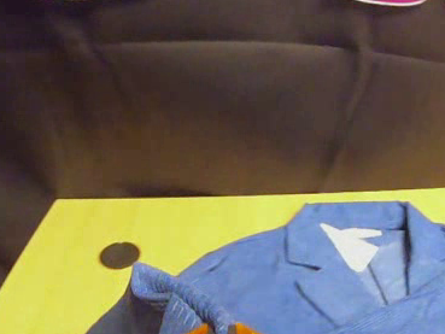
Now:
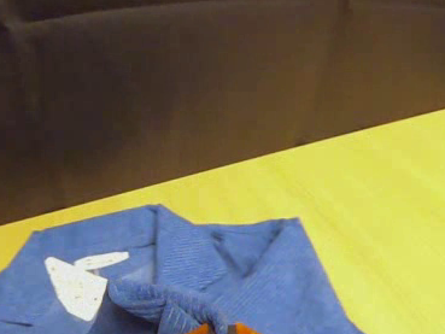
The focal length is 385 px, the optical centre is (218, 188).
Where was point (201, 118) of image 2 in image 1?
[442, 149]
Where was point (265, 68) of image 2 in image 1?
out of view
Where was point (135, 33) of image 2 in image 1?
[431, 79]
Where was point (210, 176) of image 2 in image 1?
[428, 193]
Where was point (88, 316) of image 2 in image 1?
[360, 269]
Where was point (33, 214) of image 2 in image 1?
[294, 192]
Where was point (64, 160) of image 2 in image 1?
[347, 155]
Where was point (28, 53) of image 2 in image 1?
[365, 72]
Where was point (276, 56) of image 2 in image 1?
out of view
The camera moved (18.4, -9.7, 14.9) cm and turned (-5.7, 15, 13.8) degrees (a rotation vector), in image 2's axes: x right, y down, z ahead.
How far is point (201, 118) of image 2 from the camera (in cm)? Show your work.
In image 1: (442, 149)
Lens distortion: too large to triangulate
Estimated depth ~ 41.8 cm
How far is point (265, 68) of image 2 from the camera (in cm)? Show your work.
In image 1: out of view, so can't triangulate
Estimated depth ~ 39.4 cm
